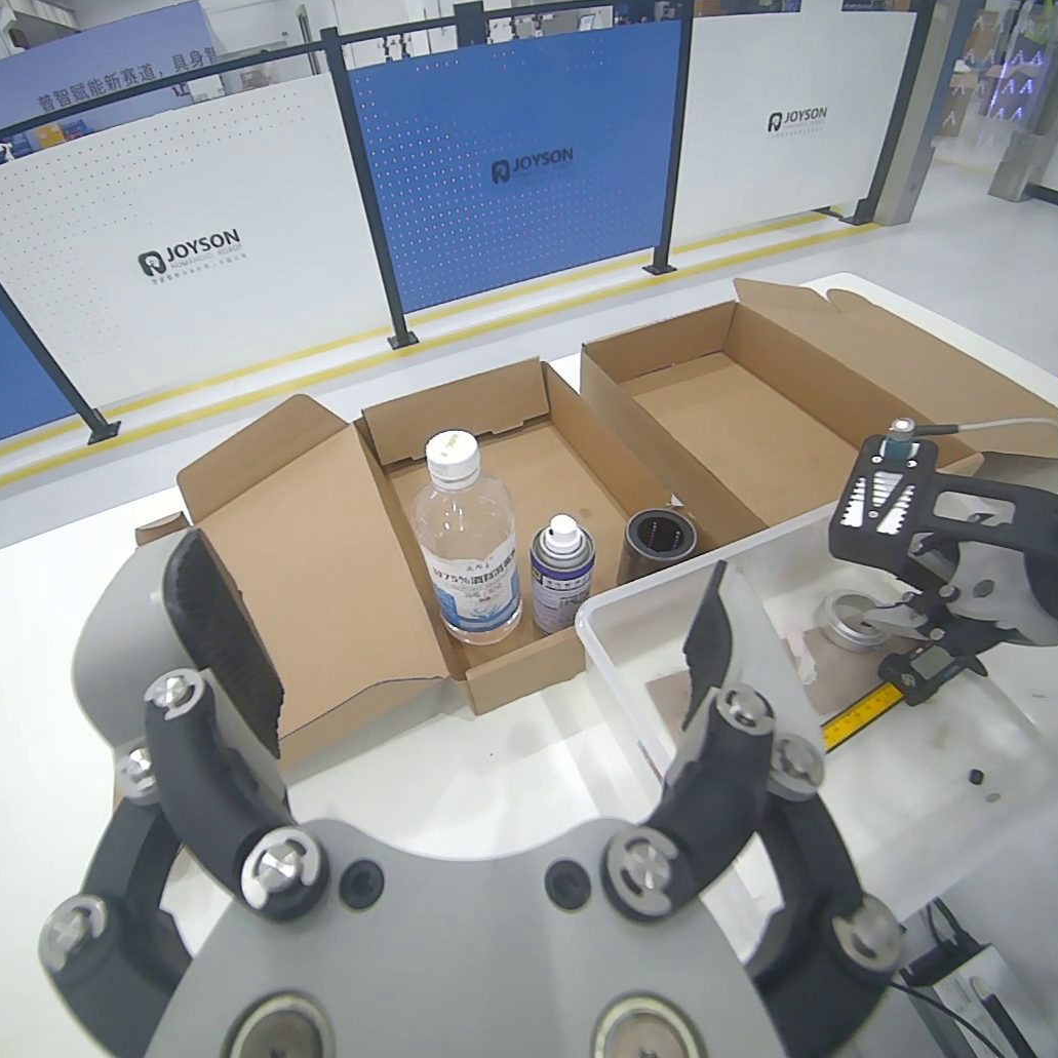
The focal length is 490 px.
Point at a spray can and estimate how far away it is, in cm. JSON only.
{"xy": [562, 555], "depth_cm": 32.8}
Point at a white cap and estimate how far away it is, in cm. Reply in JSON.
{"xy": [454, 454], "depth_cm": 27.6}
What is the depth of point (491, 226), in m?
2.226
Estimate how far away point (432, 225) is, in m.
2.146
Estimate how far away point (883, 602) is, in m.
0.378
